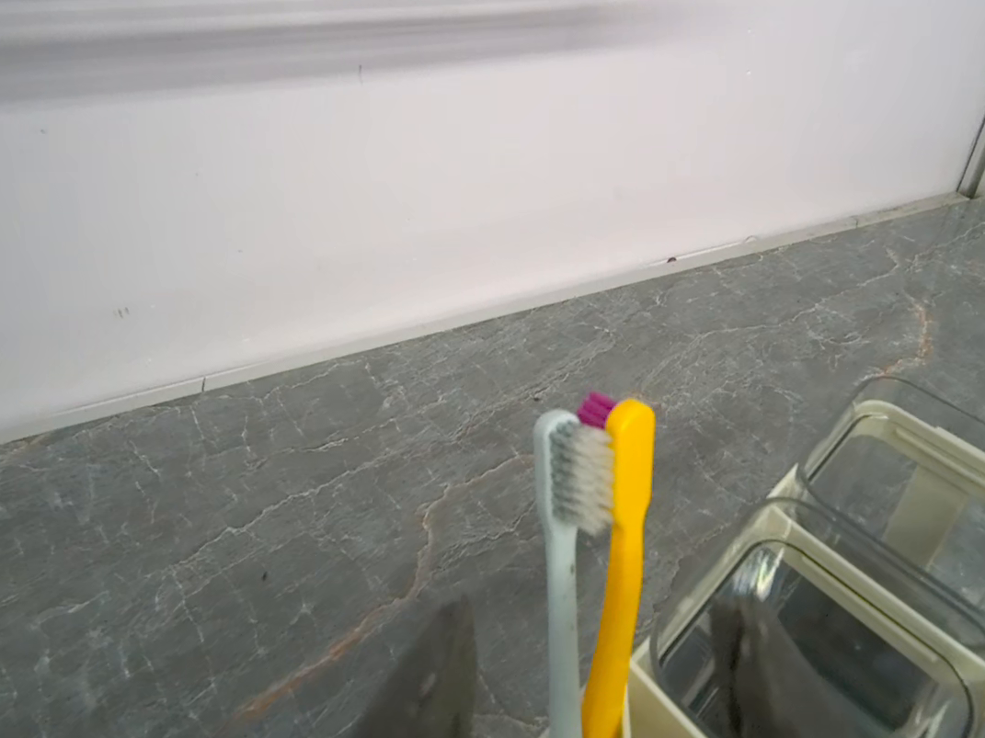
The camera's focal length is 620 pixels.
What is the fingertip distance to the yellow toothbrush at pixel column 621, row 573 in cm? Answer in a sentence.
The Euclidean distance from the gripper fingertips to the yellow toothbrush at pixel column 621, row 573 is 4.1 cm.
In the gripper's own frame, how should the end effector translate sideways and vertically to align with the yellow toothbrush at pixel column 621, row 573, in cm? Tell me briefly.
Move 0.8 cm to the right and 2.5 cm down.
